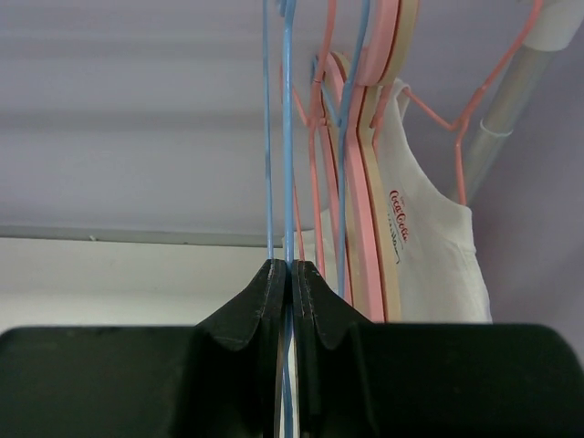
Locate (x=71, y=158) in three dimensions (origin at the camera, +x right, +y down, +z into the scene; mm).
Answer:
(-341, -93, 559)

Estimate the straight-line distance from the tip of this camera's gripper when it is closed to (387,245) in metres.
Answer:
0.07

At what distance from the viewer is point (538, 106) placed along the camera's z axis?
0.39 meters

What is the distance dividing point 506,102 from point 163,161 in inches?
18.45

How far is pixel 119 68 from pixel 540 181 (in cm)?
50.5

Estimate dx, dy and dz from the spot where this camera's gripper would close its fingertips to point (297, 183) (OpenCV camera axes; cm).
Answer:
(1.3, -7.6, 44.1)

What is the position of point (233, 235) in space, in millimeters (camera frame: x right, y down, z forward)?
(-109, 36, 706)

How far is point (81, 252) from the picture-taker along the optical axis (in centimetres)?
66.8

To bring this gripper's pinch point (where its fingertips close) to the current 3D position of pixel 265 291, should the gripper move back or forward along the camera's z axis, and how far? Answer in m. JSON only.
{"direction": "back", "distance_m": 0.046}

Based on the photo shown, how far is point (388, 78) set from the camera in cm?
18.3

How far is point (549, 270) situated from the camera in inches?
14.48

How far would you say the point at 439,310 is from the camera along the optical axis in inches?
10.02

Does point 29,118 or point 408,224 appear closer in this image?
point 408,224

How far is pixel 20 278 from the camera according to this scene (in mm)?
630

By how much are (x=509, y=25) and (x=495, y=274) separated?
0.945 ft

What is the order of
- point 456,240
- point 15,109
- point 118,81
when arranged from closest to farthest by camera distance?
point 456,240, point 118,81, point 15,109

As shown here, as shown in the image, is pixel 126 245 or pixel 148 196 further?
pixel 126 245

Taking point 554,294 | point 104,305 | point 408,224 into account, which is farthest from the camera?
point 104,305

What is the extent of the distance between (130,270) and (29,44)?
380 millimetres

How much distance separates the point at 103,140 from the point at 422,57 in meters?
0.45

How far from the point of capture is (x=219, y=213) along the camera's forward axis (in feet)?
2.17

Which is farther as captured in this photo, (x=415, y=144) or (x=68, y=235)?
(x=68, y=235)

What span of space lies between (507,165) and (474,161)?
20.2cm

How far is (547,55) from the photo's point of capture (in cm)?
21.8

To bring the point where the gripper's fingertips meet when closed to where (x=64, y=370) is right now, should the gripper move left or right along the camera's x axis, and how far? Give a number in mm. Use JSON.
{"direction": "left", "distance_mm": 20}

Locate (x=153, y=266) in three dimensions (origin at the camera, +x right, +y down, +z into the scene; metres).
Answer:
(-0.247, 0.090, 0.656)

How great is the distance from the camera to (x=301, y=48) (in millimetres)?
411
